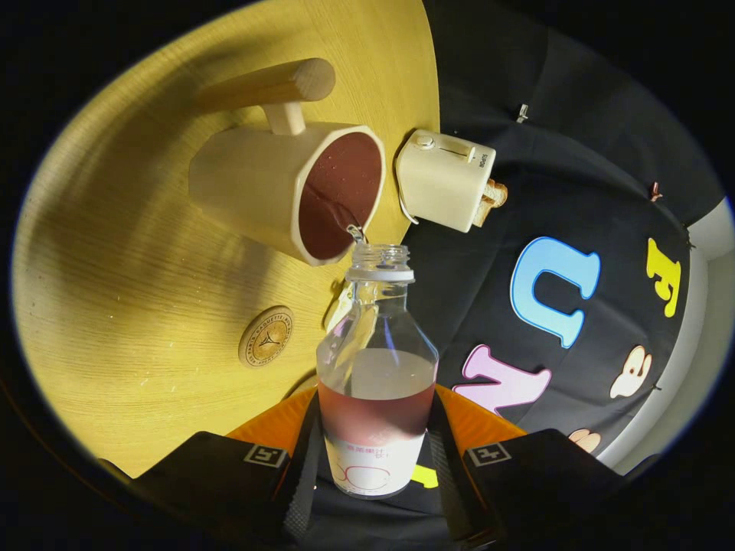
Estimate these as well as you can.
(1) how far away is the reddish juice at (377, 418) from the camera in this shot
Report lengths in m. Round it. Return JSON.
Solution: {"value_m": 0.09}
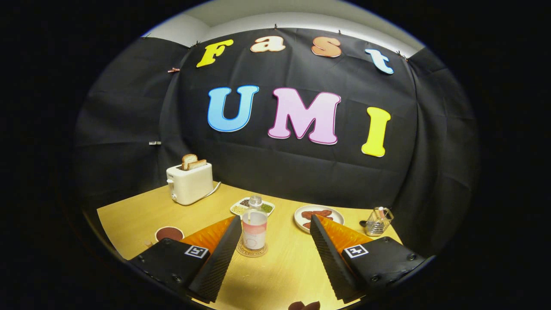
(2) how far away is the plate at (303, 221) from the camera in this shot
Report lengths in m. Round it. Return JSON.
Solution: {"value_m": 0.47}
